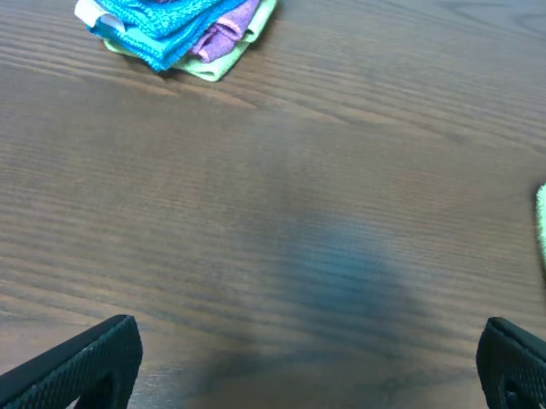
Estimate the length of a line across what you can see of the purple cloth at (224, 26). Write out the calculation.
Actual size ~ 2.2 cm
Opposite edges: (217, 20), (239, 39)
Apparent size = sqrt((239 - 217)**2 + (39 - 20)**2) = 29 px
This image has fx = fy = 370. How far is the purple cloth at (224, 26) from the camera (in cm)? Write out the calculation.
Distance from the camera = focal length * actual size / apparent size = 370 * 2.2 / 29 = 28.1 cm
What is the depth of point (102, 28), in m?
0.252
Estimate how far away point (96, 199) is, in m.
0.226
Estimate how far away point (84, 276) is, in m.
0.198
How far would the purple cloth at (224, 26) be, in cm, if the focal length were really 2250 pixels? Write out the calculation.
Distance from the camera = focal length * actual size / apparent size = 2250 * 2.2 / 29 = 170.7 cm
